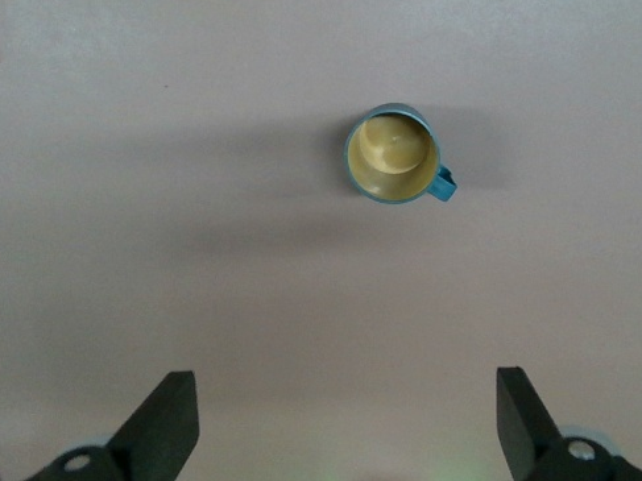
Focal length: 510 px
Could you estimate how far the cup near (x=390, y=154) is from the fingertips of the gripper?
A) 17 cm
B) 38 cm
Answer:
B) 38 cm
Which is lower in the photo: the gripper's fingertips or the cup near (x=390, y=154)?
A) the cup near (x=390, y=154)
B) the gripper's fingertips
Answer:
B) the gripper's fingertips
